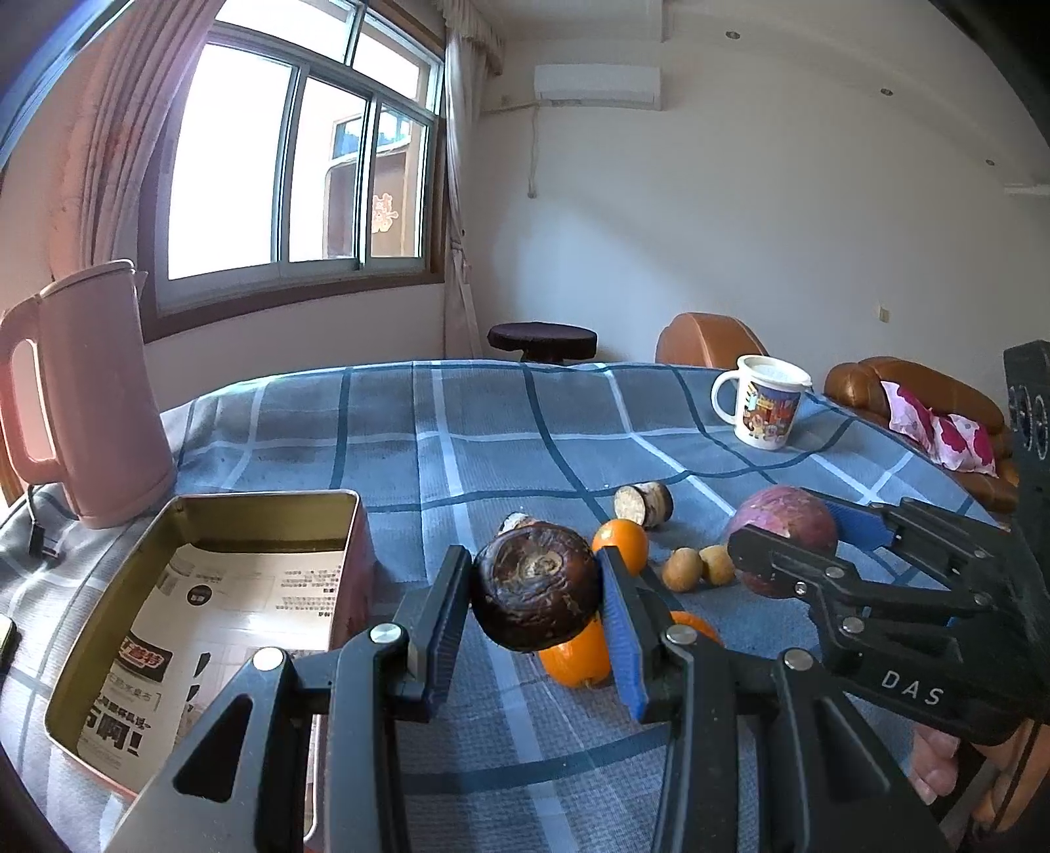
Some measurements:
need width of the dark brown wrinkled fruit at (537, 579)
37 mm
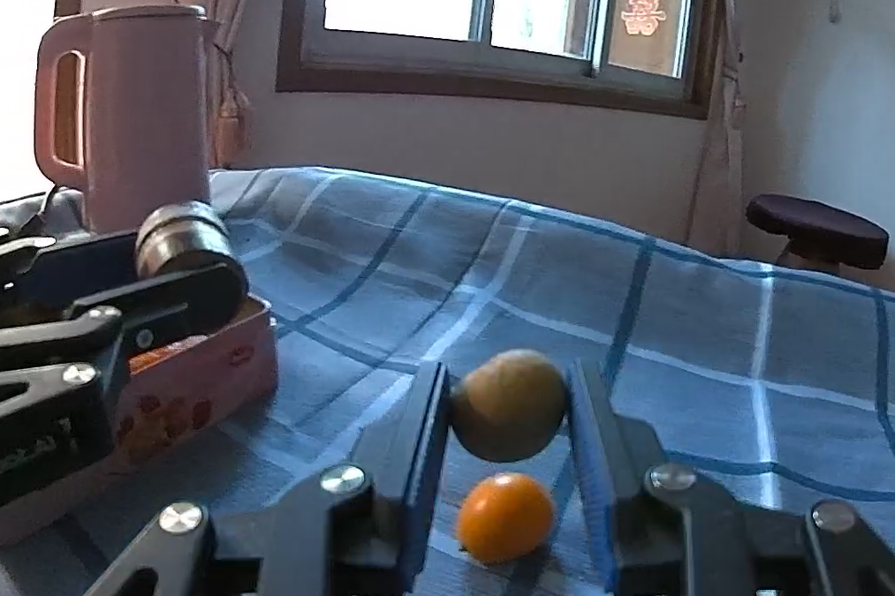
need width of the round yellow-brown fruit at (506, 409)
26 mm
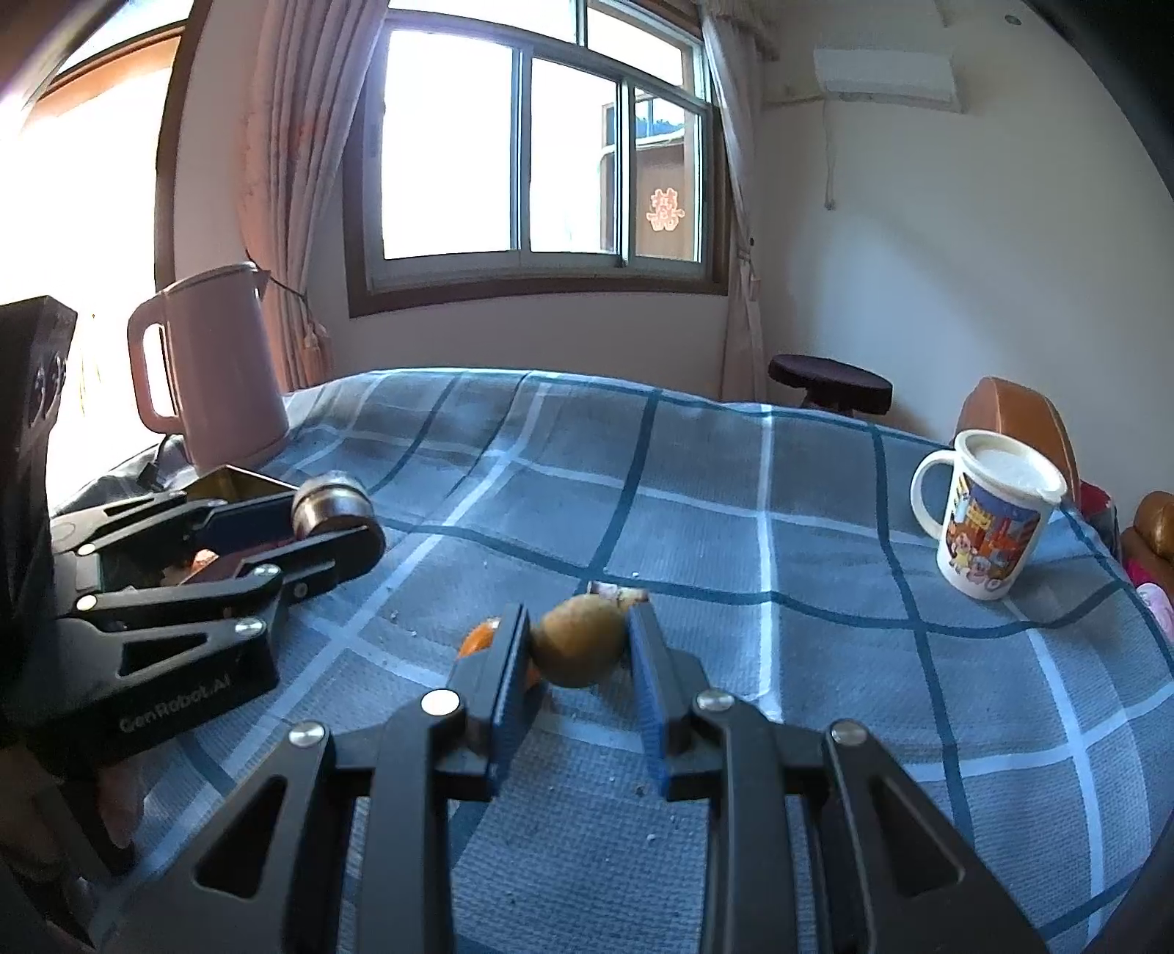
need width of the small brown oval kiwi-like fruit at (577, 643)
26 mm
